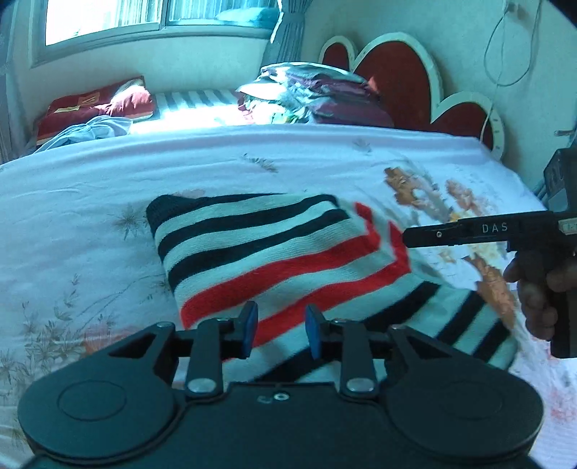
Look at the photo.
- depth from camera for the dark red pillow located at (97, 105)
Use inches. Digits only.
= 39.3
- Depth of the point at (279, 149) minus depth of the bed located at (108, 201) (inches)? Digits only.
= 5.8
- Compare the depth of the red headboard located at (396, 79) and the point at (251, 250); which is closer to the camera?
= point at (251, 250)
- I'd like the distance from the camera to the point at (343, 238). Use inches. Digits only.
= 9.1
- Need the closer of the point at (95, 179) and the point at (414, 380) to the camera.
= point at (414, 380)
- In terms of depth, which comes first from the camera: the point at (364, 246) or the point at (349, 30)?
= point at (364, 246)
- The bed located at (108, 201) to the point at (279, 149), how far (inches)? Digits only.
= 10.6
